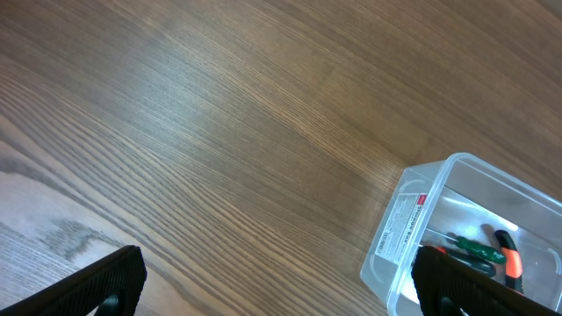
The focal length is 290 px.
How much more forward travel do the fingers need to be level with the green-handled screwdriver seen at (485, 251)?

roughly 8.2 inches

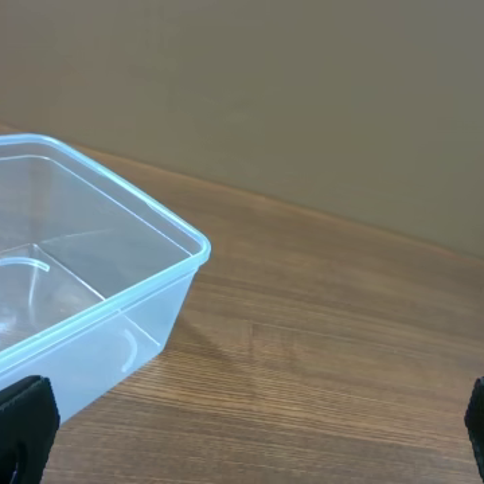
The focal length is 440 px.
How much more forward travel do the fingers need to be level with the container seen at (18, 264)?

roughly 9.3 inches

